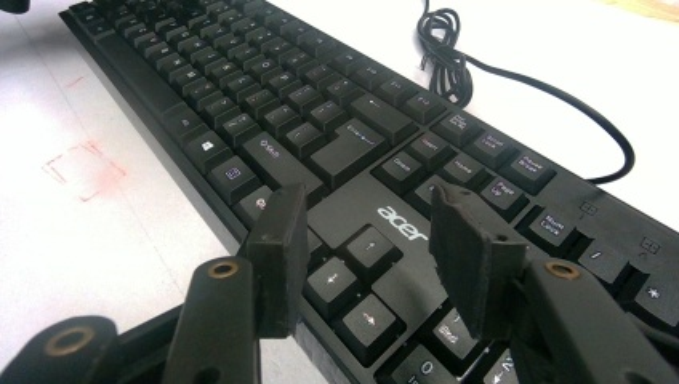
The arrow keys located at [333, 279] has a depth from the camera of 12.3cm.
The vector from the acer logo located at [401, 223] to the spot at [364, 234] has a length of 1.7cm.
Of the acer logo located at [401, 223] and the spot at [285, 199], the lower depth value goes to the spot at [285, 199].
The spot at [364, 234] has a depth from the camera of 13.4cm.
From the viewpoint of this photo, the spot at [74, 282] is 14.5cm away.
